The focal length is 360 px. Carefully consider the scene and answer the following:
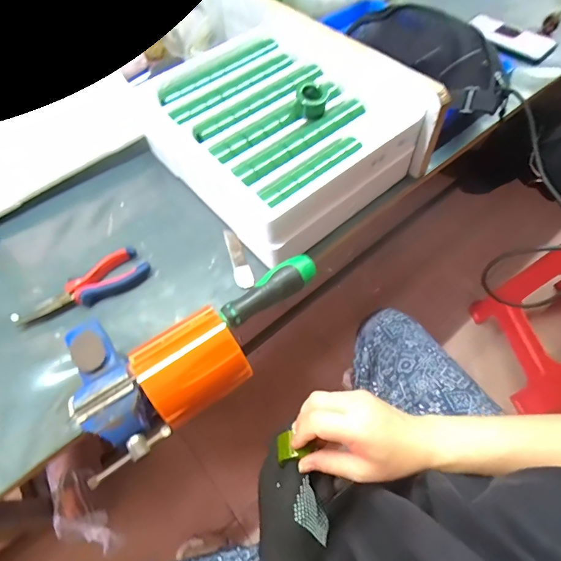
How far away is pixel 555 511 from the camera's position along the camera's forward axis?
21.4cm

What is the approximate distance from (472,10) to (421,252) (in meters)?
0.699

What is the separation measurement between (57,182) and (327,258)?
2.926 feet

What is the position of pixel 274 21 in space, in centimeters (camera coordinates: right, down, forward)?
(-1.0, -40.2, 55.8)

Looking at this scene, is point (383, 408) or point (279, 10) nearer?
point (383, 408)

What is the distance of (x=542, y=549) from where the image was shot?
19.7 centimetres

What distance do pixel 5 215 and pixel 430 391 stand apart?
0.655 meters

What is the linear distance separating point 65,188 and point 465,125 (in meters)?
0.605

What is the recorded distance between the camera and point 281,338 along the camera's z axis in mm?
1233

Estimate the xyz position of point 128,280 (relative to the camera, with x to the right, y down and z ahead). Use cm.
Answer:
(-18.9, 0.0, 44.8)

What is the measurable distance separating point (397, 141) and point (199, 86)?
29.2 centimetres

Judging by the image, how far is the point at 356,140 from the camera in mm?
438

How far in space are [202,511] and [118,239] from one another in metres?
0.809

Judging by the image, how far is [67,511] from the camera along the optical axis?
71.5 centimetres

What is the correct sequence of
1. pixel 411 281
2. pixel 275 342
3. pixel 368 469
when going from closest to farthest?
pixel 368 469, pixel 275 342, pixel 411 281

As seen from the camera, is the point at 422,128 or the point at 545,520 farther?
the point at 422,128

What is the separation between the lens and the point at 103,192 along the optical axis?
0.536m

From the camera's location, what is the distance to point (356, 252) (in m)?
1.286

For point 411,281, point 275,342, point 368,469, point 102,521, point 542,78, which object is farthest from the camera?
point 411,281

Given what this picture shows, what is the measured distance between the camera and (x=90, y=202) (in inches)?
20.86

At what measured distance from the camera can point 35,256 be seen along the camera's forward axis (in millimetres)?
486

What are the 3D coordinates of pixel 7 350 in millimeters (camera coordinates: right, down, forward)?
(-320, 82, 422)

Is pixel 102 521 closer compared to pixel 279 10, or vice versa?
pixel 279 10
